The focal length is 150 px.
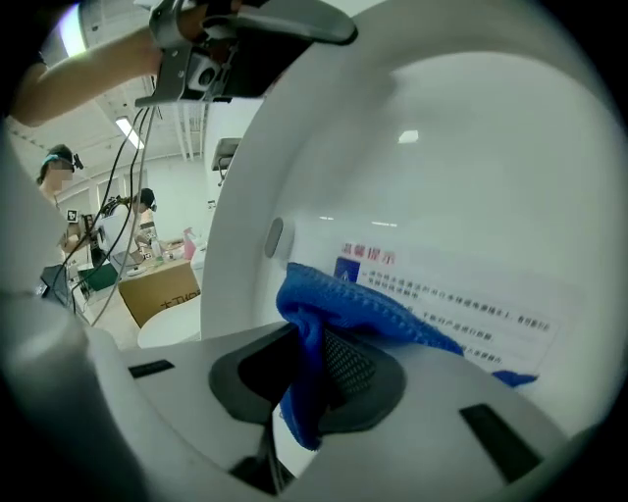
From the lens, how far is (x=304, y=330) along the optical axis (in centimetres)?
9.6

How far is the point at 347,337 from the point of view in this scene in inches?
3.15

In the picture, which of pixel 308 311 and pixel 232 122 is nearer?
pixel 308 311

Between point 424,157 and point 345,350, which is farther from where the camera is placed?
point 424,157

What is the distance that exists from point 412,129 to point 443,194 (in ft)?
0.228

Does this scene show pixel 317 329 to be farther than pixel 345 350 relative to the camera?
Yes

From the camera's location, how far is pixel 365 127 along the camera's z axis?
13.7cm

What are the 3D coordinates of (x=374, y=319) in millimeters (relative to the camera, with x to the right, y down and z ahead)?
(40, 45, 88)

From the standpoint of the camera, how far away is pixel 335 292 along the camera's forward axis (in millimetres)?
96

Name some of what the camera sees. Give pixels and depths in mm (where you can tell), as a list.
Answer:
- toilet lid (452, 158)
- white label (462, 299)
- cloth (346, 307): 91 mm

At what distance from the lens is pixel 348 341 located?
0.247 feet

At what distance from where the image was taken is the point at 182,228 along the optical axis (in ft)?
10.194

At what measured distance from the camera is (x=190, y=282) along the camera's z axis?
76.7 centimetres

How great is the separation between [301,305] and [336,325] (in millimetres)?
28

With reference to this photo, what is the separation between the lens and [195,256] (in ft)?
1.871

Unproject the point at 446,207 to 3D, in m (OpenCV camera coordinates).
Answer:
(0.118, -0.038, 0.101)

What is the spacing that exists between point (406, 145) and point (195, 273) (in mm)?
692

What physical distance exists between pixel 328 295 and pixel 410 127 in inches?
6.76
